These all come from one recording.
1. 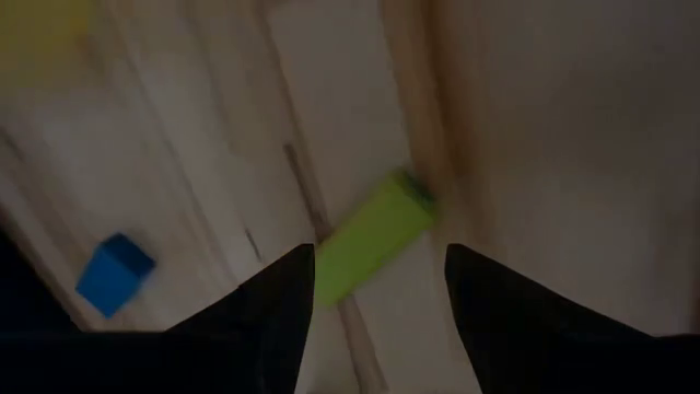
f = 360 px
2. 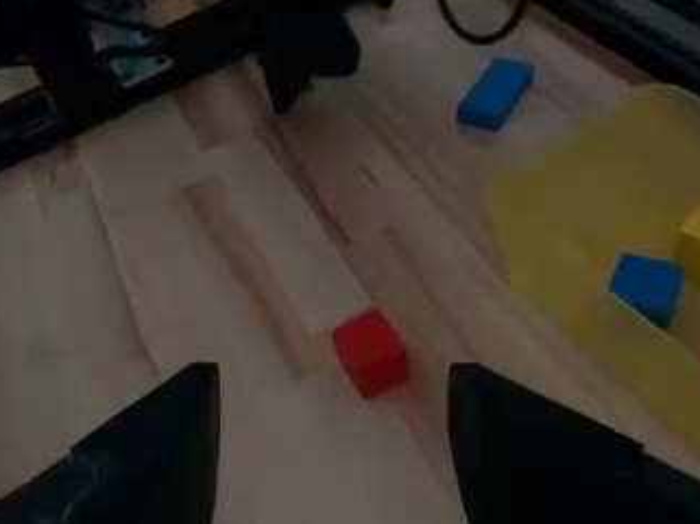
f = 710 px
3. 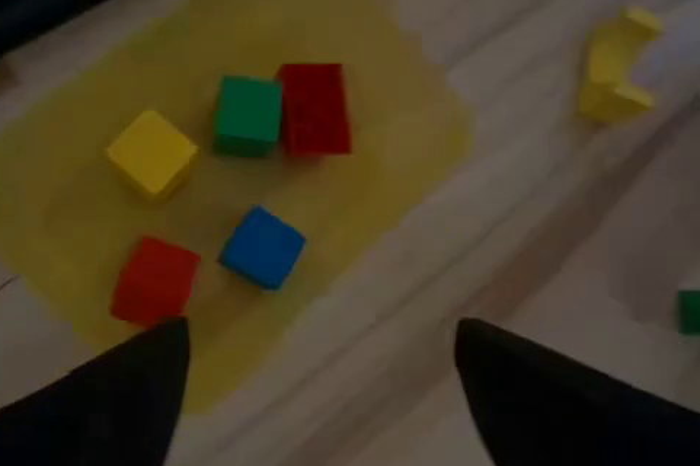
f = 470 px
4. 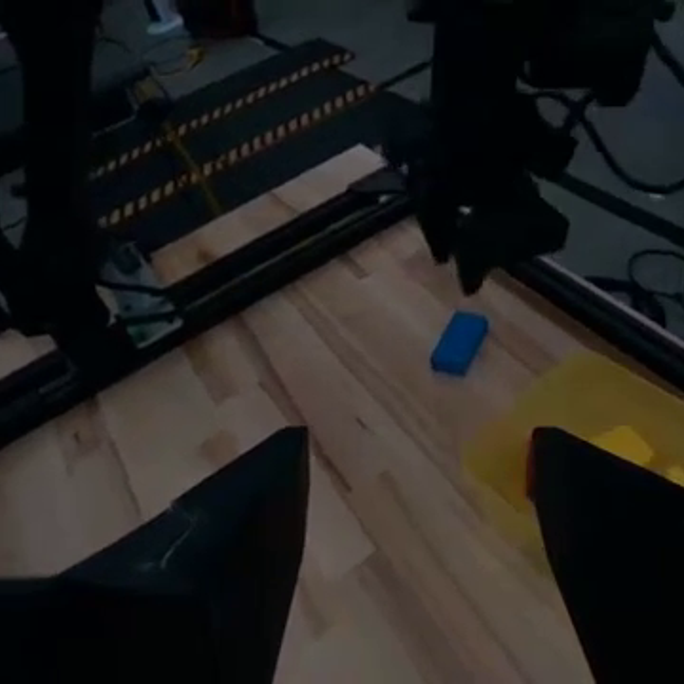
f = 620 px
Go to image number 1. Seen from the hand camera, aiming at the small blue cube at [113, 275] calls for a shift down.
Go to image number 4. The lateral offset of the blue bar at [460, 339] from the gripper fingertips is 6.9 cm to the right.
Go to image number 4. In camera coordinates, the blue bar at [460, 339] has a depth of 52.6 cm.
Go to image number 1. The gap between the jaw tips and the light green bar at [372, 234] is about 3.1 cm.
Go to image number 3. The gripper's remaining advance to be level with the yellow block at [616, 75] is 22.6 cm.
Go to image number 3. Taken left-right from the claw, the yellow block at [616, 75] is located 20.1 cm to the right.
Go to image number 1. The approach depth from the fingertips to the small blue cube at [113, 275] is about 8.0 cm.
